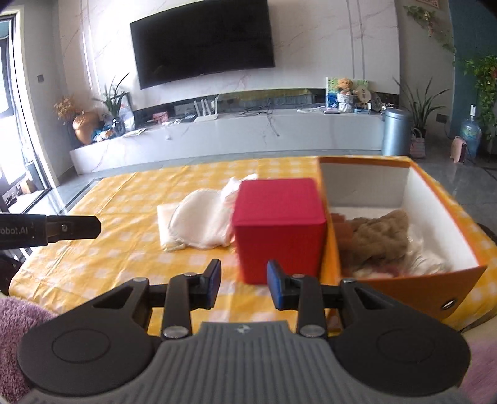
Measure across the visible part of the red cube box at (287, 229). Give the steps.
Actual span ≈ 11.3 cm
Edge pixels: (234, 233), (326, 227)
Apparent span = √((326 - 234)² + (233 - 227)²) = 92 px
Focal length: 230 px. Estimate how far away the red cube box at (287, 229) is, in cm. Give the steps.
Distance from the camera = focal length × actual span / apparent span = 230 × 11.3 / 92 = 28.2 cm
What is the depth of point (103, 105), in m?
1.938
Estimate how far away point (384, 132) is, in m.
1.582
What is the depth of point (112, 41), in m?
1.540
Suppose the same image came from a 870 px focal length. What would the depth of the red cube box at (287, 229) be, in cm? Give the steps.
Distance from the camera = focal length × actual span / apparent span = 870 × 11.3 / 92 = 106.9 cm
